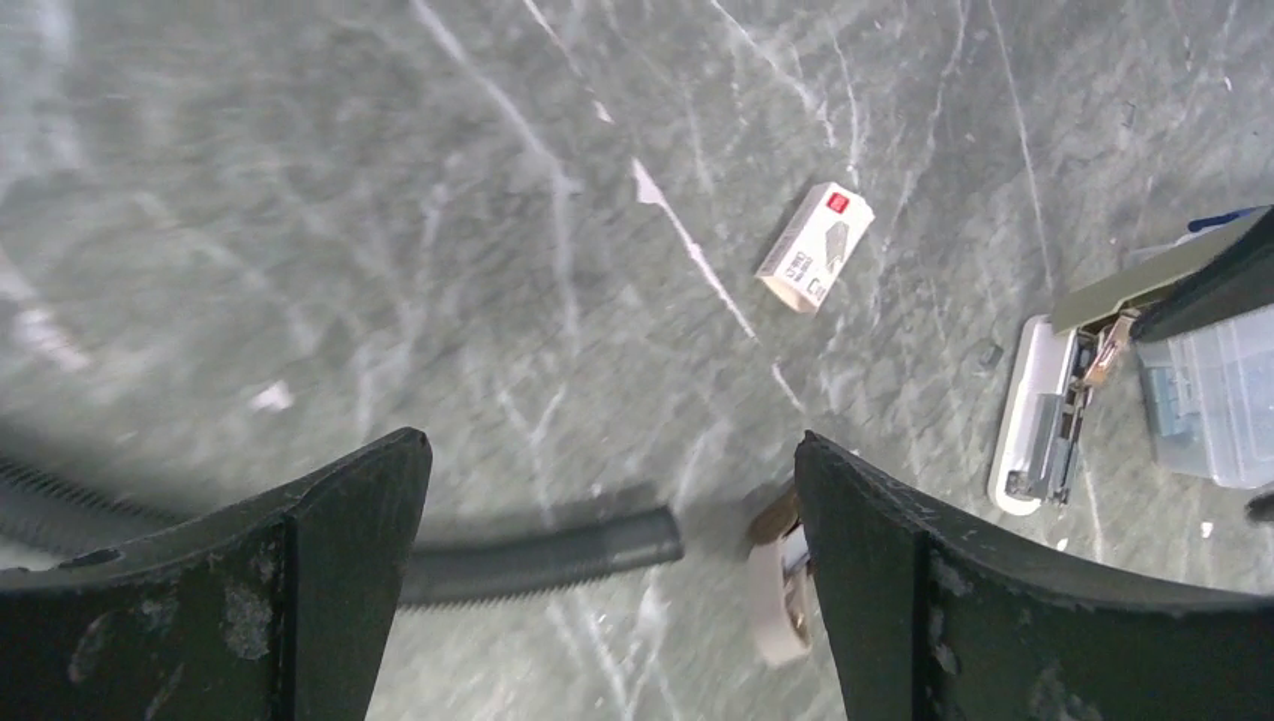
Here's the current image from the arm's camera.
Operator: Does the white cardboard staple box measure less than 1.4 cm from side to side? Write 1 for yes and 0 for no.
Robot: 0
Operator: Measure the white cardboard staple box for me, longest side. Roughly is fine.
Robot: It measures roughly 6 cm.
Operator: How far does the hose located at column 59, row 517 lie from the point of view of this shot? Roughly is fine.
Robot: Close to 22 cm.
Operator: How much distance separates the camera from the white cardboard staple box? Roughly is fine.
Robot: 29 cm, roughly.
